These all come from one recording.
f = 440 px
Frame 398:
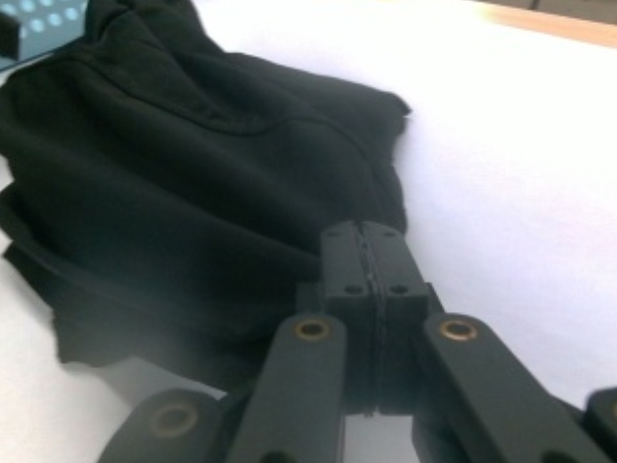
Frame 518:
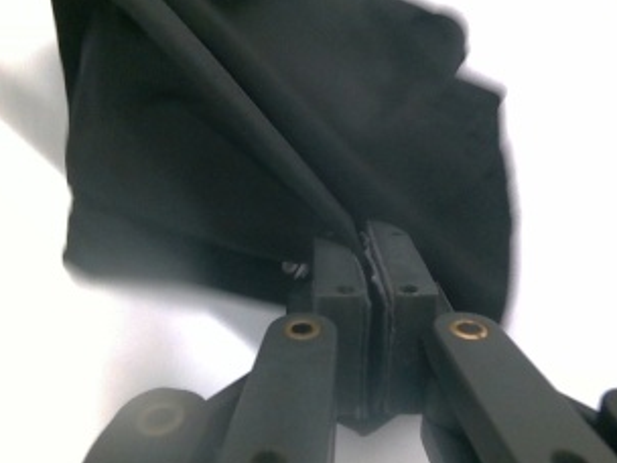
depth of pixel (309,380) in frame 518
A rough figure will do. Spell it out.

two inches

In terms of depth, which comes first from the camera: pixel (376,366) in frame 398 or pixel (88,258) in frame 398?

pixel (376,366) in frame 398

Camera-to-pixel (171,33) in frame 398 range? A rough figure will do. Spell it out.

nine inches

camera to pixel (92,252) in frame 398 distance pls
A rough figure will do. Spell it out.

seven inches

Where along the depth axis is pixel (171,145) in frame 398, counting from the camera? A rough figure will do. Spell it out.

seven inches

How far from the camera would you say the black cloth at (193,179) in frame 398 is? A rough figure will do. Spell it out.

seven inches

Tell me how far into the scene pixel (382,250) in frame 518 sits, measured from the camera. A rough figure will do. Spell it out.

four inches

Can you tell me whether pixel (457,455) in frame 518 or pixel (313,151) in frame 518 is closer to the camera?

pixel (457,455) in frame 518

